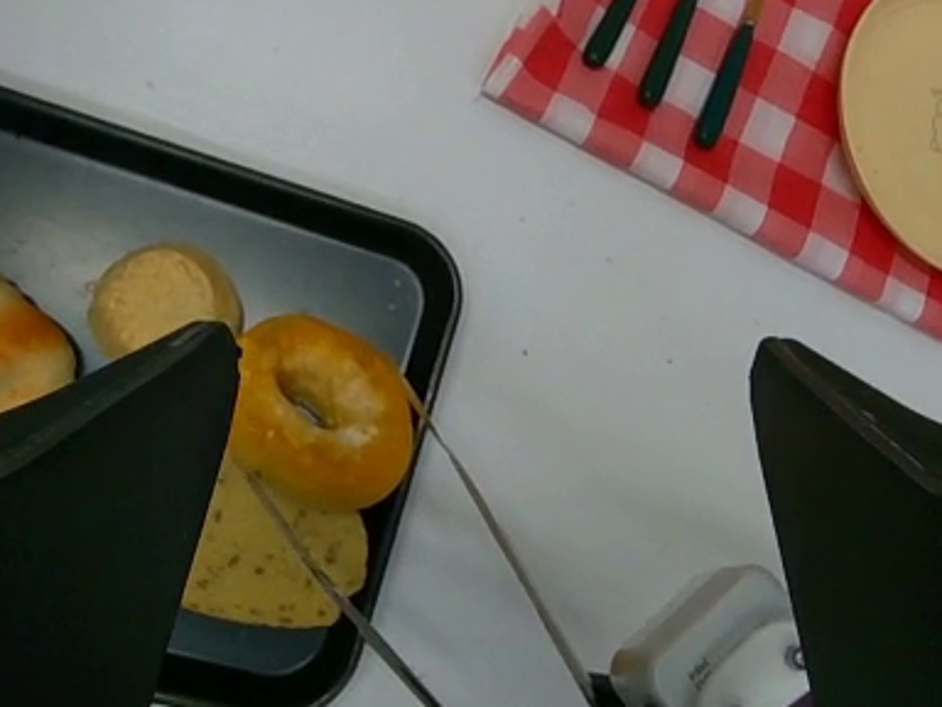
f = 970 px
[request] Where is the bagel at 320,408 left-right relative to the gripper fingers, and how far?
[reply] 92 mm left
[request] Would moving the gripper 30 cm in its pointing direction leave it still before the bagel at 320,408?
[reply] no
